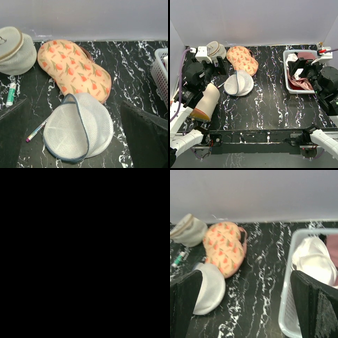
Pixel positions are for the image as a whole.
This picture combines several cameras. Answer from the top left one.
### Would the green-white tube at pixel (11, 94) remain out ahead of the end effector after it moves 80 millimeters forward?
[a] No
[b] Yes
b

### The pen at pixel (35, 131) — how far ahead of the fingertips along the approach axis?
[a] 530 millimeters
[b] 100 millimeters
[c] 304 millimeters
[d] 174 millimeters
b

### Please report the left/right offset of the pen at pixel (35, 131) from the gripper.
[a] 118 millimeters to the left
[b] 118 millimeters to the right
a

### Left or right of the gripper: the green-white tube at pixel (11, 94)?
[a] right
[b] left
b

